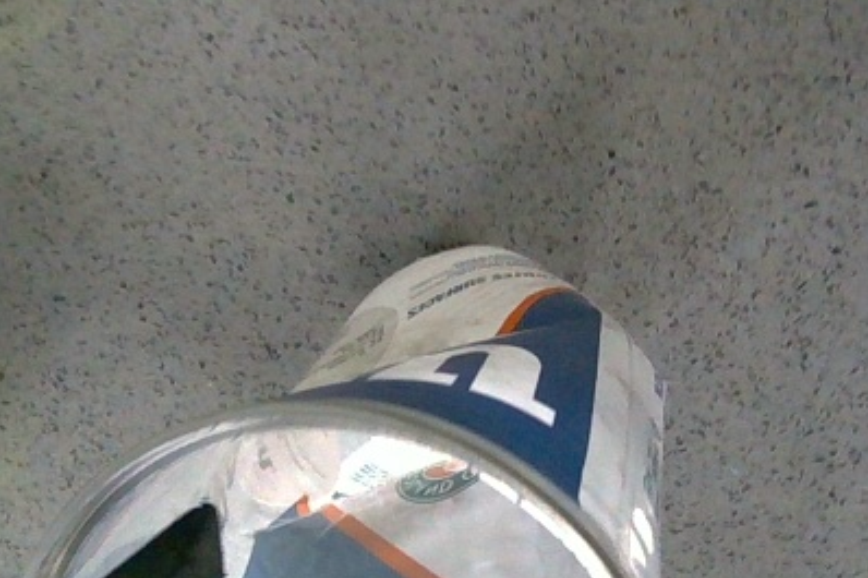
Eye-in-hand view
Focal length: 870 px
Does the can at (441, 432) appear on the right-hand side relative to the gripper? (Y/N)
N
What depth would a depth sensor at the camera report for the can at (441, 432)?
9.8 centimetres
Based on the wrist camera, what up or down move of the end effector aligns it with the can at (441, 432)?
1.3 centimetres up
